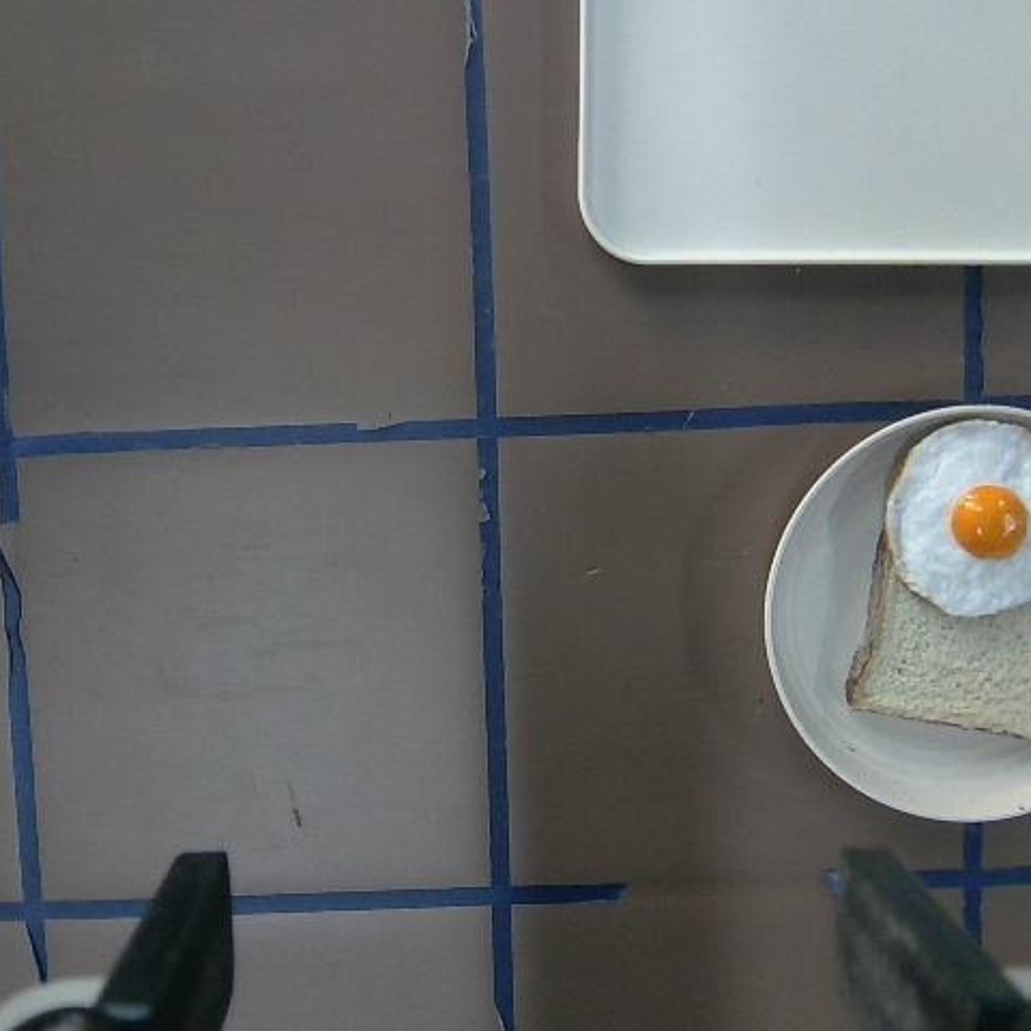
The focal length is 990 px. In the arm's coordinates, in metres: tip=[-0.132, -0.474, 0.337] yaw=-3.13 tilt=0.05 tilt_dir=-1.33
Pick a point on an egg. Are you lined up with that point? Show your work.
Egg: at (984, 503)
Where the gripper would land: (481, 596)
Error right in the picture: about 0.233 m
Error up in the picture: about 0.044 m
Picture right, in the arm's axes = (cos(yaw), sin(yaw)) = (cos(-3.13), sin(-3.13)) = (-1.000, -0.012)
Picture up, in the arm's axes = (-sin(yaw), cos(yaw)) = (0.012, -1.000)
Move = error right * picture right + error up * picture up = 0.233 * (-1.000, -0.012) + 0.044 * (0.012, -1.000) = (-0.232, -0.047) m
Goal = tip + move = (-0.132, -0.474) + (-0.232, -0.047) = (-0.364, -0.521) m
Distance to move = sqrt((-0.232)^2 + (-0.047)^2) = 0.237 m
Lined up (within 0.02 m)? 0.237 >= 0.02, so no
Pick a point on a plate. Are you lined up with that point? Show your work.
Plate: at (931, 772)
Where the gripper would land: (481, 596)
Error right in the picture: about 0.221 m
Error up in the picture: about -0.090 m
Picture right, in the arm's axes = (cos(yaw), sin(yaw)) = (cos(-3.13), sin(-3.13)) = (-1.000, -0.012)
Picture up, in the arm's axes = (-sin(yaw), cos(yaw)) = (0.012, -1.000)
Move = error right * picture right + error up * picture up = 0.221 * (-1.000, -0.012) + (-0.090) * (0.012, -1.000) = (-0.222, 0.087) m
Goal = tip + move = (-0.132, -0.474) + (-0.222, 0.087) = (-0.354, -0.387) m
Distance to move = sqrt((-0.222)^2 + 0.087^2) = 0.238 m
Lined up (within 0.02 m)? 0.238 >= 0.02, so no
